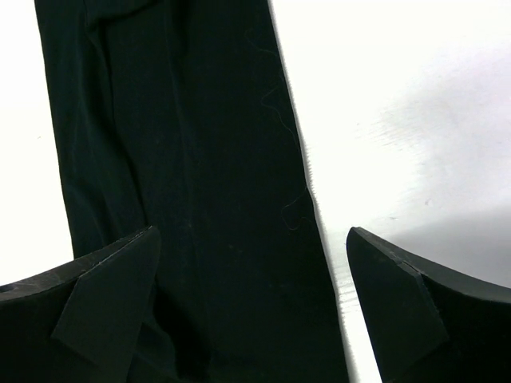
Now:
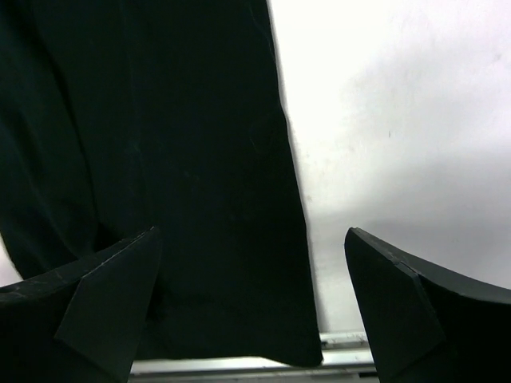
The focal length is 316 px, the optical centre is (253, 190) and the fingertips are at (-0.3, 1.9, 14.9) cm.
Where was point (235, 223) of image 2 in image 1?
[273, 289]
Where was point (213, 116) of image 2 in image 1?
[252, 200]
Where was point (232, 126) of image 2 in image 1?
[268, 208]
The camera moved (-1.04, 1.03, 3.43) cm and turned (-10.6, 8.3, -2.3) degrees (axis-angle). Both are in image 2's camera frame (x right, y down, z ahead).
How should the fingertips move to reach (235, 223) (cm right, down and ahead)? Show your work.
In image 1: (273, 289)
Lens distortion: small
Without the rotation = (273, 289) rotated by (10.6, -8.3, 2.3) degrees = (224, 228)
Disparity in x = 224 − 235 = -11 px
Pixels from centre = 224 − 253 = -29 px
Depth = (focal length × move right − pixels from centre × move ahead) ÷ disparity = (316 × (-1.04) − (-29) × 3.43) ÷ (-11) = (-328.64 − (-99.47)) ÷ (-11) = -229.17 ÷ (-11) = 20.8 cm
Right of the camera = (x − centre x) × depth ÷ focal length = (235 − 253) × 20.8 ÷ 316 = -1.2 cm
Down from the camera = (y − centre y) × depth ÷ focal length = (223 − 190) × 20.8 ÷ 316 = 2.2 cm
From the fingertips = (right, down, depth) − fingertips = (-1.2, 2.2, 20.8) − (-0.3, 1.9, 14.9) = (-0.9, 0.3, 5.9) cm
Is that point where the fingertips would close? no
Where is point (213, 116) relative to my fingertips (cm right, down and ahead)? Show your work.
In image 1: (252, 200)
Lens distortion: small
Without the rotation = (252, 200) rotated by (10.6, -8.3, 2.3) degrees = (206, 140)
Disparity in y = 140 − 116 = 24 px
Pixels from centre = 140 − 190 = -50 px
Depth = (focal length × move down − pixels from centre × move ahead) ÷ disparity = (316 × 1.03 − (-50) × 3.43) ÷ 24 = (325.48 − (-171.5)) ÷ 24 = 496.98 ÷ 24 = 20.7 cm
Right of the camera = (x − centre x) × depth ÷ focal length = (213 − 253) × 20.7 ÷ 316 = -2.6 cm
Down from the camera = (y − centre y) × depth ÷ focal length = (116 − 190) × 20.7 ÷ 316 = -4.8 cm
From the fingertips = (right, down, depth) − fingertips = (-2.6, -4.8, 20.7) − (-0.3, 1.9, 14.9) = (-2.3, -6.7, 5.8) cm
Is that point where the fingertips would close? no
